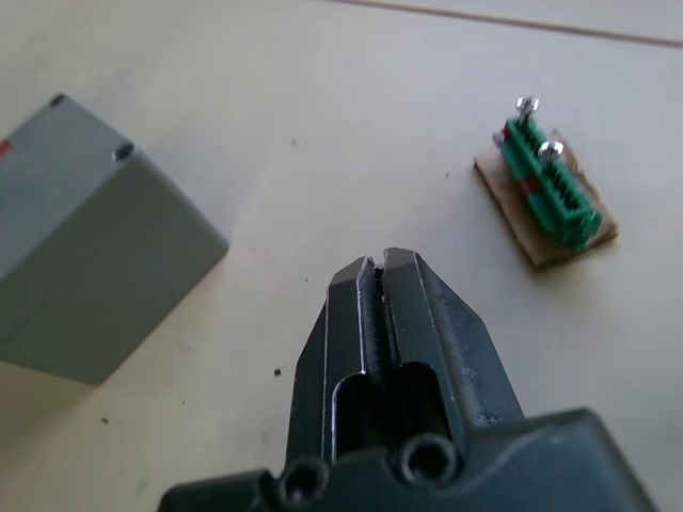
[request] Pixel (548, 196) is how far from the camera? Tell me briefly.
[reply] Around 128 mm.
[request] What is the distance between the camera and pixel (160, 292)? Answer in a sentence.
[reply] The camera is 156 mm from pixel (160, 292).
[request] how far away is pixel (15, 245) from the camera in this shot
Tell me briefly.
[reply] 115 mm, roughly.
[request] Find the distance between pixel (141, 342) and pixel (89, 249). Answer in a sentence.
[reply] It's about 52 mm.
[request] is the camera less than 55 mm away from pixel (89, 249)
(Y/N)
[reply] N.
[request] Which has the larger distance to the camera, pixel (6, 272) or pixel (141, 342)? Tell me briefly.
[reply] Looks like pixel (141, 342).
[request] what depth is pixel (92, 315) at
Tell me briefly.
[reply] 139 mm from the camera.
